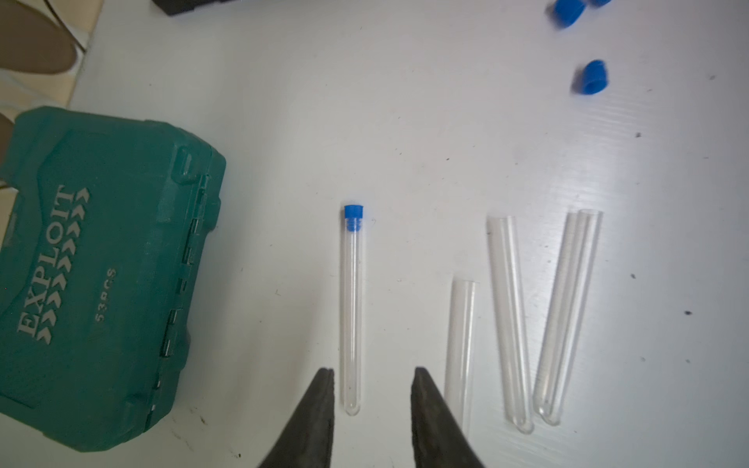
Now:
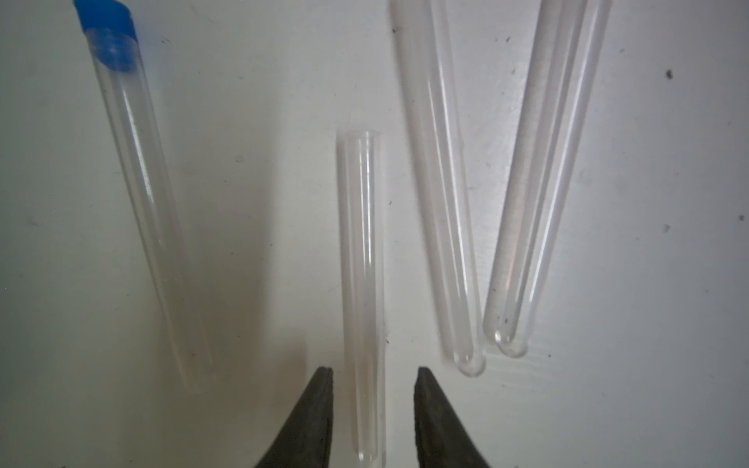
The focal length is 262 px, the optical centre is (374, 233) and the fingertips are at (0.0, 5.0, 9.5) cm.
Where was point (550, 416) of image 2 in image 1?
out of view
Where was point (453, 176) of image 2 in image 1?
[517, 309]
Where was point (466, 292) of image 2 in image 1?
[522, 377]
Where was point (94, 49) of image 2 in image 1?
[346, 225]
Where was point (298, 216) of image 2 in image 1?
[426, 316]
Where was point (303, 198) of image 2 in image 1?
[430, 306]
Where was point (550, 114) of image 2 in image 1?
[570, 285]
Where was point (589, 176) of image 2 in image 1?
[594, 321]
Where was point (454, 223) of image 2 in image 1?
[517, 335]
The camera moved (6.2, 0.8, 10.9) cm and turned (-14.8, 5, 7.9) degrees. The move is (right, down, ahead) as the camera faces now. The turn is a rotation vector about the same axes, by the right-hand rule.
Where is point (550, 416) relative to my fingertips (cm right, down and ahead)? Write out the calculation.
In image 1: out of view, so can't triangulate
Depth by eye ≈ 12.3 cm
Right of the camera ≈ 8.3 cm
Down from the camera ≈ 8.1 cm
Offset = (right, down, depth) − fingertips = (8.3, 8.1, 12.3) − (0.0, 5.0, 9.5) = (8.3, 3.1, 2.8) cm
Between the fingers? no
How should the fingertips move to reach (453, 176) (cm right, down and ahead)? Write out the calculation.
In image 1: (517, 309)
Lens distortion: small, but non-square pixels can throw off triangulation
Depth by eye ≈ 10.9 cm
Right of the camera ≈ 3.3 cm
Down from the camera ≈ -2.2 cm
Offset = (right, down, depth) − fingertips = (3.3, -2.2, 10.9) − (0.0, 5.0, 9.5) = (3.3, -7.2, 1.4) cm
Between the fingers? no
